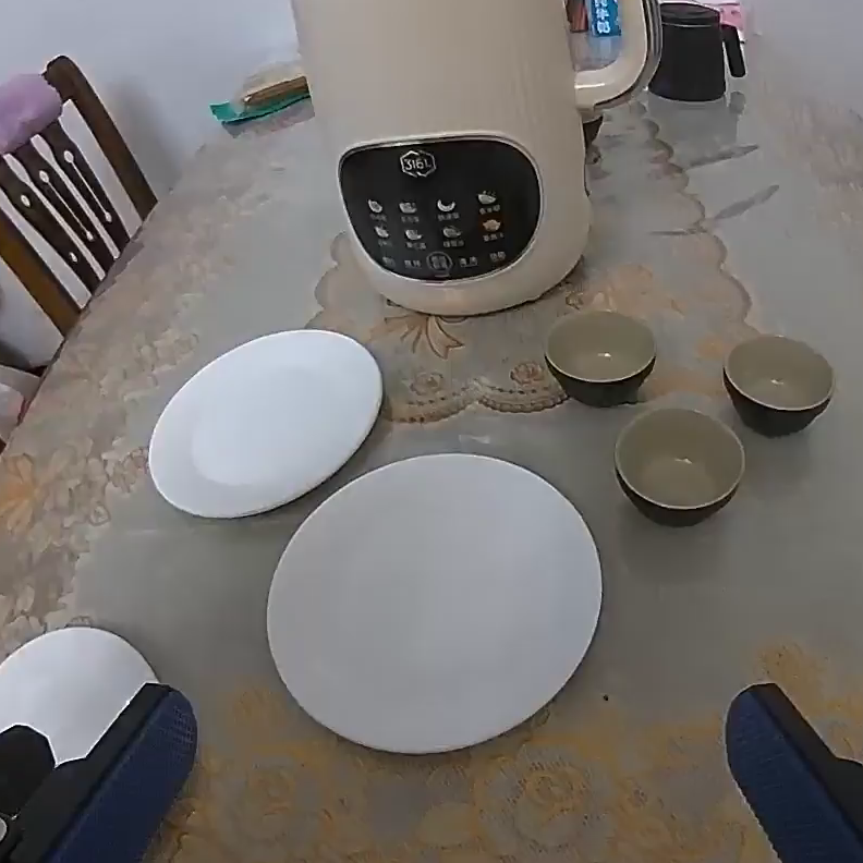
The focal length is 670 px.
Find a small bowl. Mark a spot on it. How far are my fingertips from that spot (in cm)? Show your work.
Where the fingertips would meet: pixel (469, 683), depth: about 12.9 cm
Small bowl: pixel (681, 463), depth: about 31.2 cm
Ahead = object depth - fingertip depth = 31.2 - 12.9 = 18.3 cm
Right of the fingertips: about 10.4 cm
Down from the fingertips: about -5.4 cm
Straight-line distance = sqrt(ahead^2 + right^2 + down^2) = sqrt(18.3^2 + 10.4^2 + (-5.4)^2) = 21.7 cm
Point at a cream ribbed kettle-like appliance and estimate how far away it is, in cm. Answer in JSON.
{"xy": [451, 95], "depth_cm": 30.0}
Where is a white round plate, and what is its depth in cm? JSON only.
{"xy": [64, 684], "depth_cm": 29.3}
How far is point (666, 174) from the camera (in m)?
0.51
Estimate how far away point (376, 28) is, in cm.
27.5
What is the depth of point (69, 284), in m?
0.94
